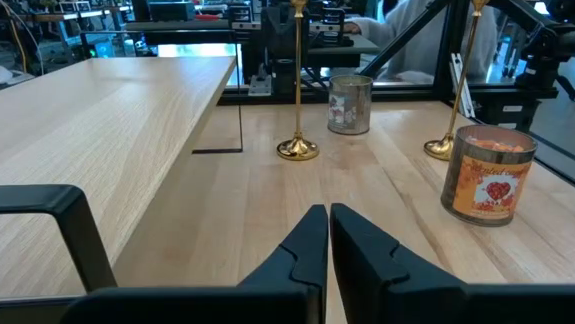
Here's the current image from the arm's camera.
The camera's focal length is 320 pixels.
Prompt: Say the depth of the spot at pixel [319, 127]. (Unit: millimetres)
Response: Approximately 607 mm

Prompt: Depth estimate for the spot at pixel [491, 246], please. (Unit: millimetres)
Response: Approximately 318 mm

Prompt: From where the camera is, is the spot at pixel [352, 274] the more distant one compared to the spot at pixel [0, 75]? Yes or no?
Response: No

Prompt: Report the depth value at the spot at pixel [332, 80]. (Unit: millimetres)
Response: Approximately 569 mm

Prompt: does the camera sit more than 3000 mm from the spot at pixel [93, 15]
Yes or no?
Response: Yes

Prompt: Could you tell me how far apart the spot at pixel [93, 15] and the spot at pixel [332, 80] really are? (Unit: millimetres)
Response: Approximately 5338 mm

